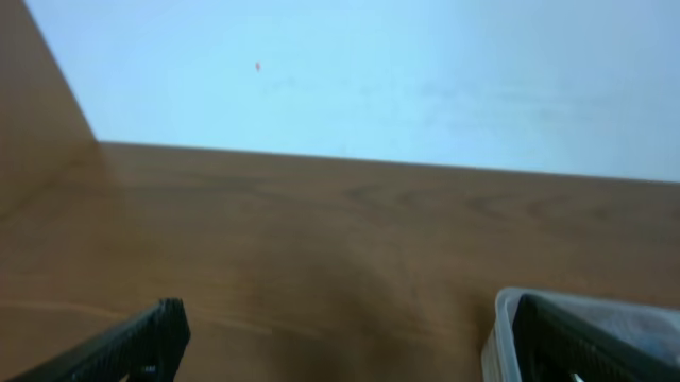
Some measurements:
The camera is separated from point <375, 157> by 25.1 inches.
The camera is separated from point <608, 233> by 20.0 inches.
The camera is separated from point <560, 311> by 3.1 inches.
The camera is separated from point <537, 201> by 22.1 inches.
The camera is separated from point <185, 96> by 23.5 inches.
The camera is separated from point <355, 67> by 21.0 inches.
